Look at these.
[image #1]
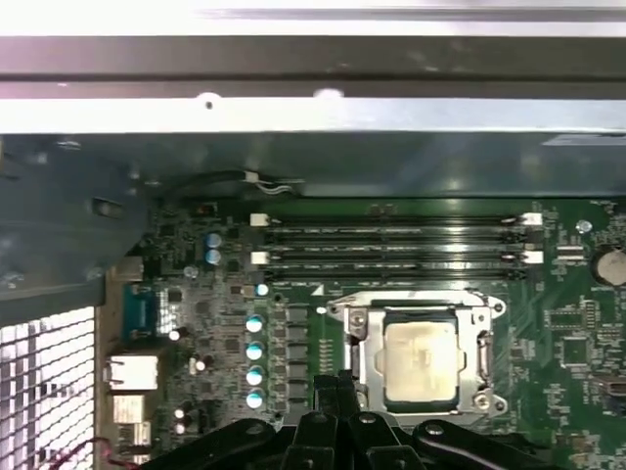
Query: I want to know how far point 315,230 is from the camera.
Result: 22.0 cm.
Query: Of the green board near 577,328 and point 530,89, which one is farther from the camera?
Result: The green board near 577,328.
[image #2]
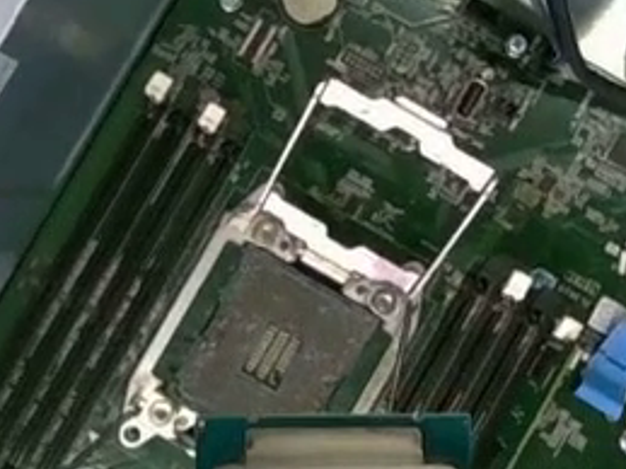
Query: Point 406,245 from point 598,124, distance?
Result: 7.9 cm.
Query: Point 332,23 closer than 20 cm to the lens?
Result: No.
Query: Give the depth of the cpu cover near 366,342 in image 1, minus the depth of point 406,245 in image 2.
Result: -11.9 cm.
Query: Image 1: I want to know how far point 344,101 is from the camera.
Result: 7.4 cm.
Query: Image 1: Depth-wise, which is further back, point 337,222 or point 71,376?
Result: Point 337,222.
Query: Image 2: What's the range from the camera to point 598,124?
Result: 33.5 cm.
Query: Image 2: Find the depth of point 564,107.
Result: 33.4 cm.
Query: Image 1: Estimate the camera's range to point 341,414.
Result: 12.2 cm.
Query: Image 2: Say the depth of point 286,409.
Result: 33.3 cm.
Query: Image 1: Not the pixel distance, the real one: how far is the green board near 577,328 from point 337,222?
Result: 15.2 cm.
